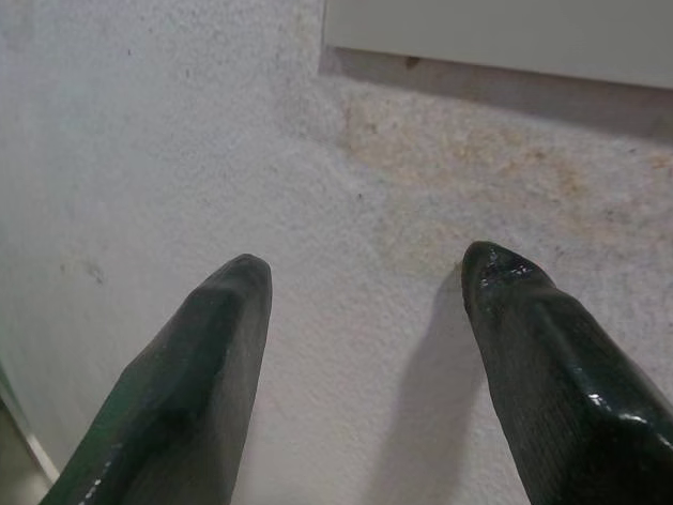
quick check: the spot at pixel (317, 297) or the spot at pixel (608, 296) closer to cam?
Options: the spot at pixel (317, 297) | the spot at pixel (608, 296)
the spot at pixel (608, 296)
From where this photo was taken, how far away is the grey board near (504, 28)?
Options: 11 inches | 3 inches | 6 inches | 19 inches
3 inches
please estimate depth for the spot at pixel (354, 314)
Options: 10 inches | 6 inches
6 inches
